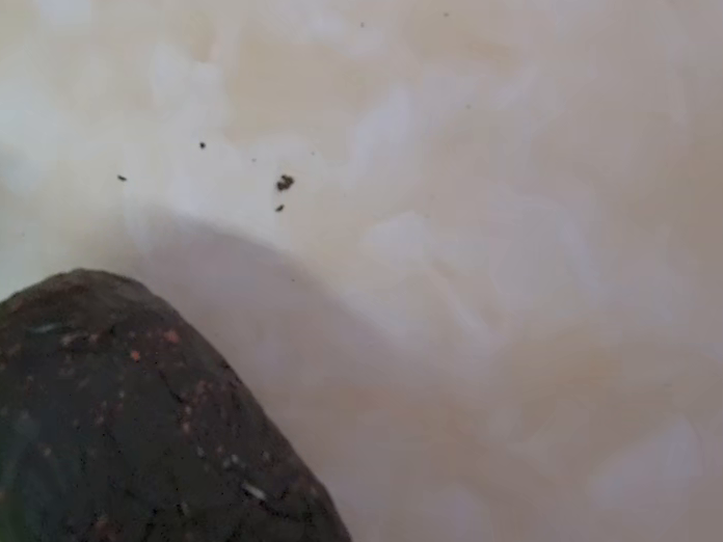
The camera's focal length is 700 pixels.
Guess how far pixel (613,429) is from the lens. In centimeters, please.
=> 15.1 centimeters.
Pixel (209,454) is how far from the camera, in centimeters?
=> 10.2 centimeters.
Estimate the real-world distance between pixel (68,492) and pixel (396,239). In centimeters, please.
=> 8.1 centimeters.
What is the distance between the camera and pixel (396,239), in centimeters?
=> 14.9 centimeters.
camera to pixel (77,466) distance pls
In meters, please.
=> 0.094 meters.
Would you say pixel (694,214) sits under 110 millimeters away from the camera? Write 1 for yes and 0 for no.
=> 0
